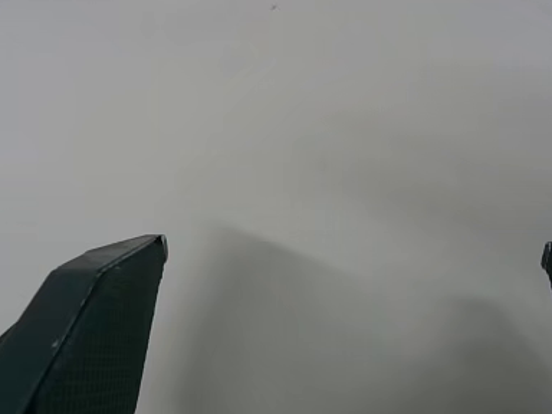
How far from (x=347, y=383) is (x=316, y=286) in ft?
0.072

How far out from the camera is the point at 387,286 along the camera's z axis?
4.50 inches

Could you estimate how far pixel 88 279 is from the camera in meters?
0.072

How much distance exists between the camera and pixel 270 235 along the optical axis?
126mm

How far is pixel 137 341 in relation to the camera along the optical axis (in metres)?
0.085

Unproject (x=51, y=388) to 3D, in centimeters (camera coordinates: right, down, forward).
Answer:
(-2.4, 1.9, 6.1)

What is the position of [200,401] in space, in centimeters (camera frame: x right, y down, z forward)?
(-1.3, 3.5, 10.1)

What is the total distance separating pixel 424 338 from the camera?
108 mm

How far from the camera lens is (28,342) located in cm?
6.4

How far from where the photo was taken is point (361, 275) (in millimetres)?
117

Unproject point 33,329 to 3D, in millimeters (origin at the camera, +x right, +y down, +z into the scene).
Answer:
(-27, 14, 65)

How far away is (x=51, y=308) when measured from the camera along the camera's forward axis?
0.068 meters

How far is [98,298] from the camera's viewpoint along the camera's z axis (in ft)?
0.235
